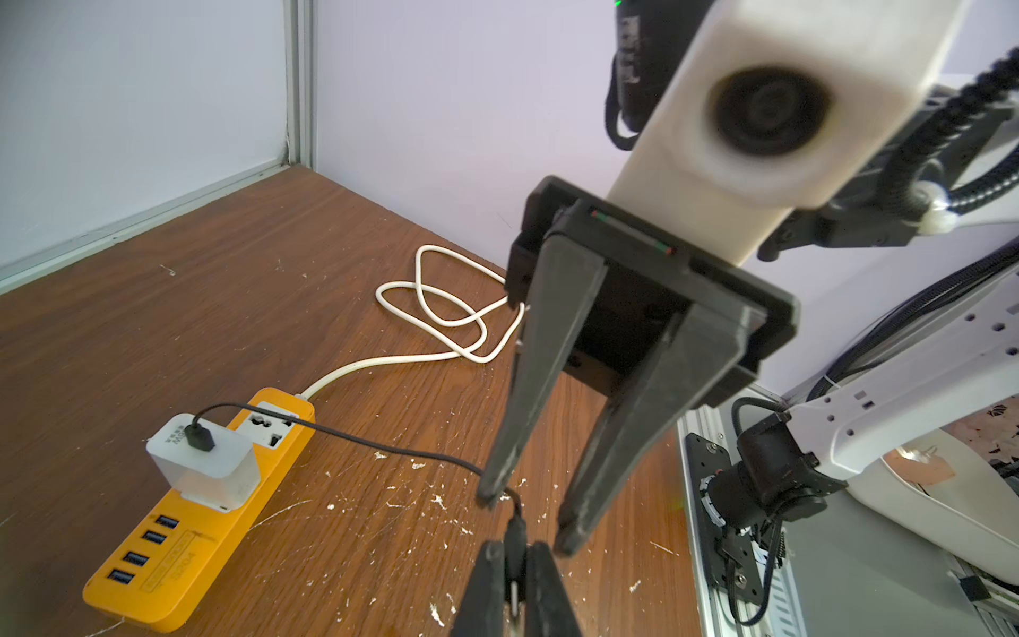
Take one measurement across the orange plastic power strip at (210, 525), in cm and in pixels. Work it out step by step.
True span: about 5.7 cm
Edge pixels: (170, 490), (235, 548)
Span in pixels = sqrt((235 - 170)^2 + (548 - 490)^2) = 87 px
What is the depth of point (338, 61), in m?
0.513
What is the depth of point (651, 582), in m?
0.367
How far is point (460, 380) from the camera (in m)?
0.435
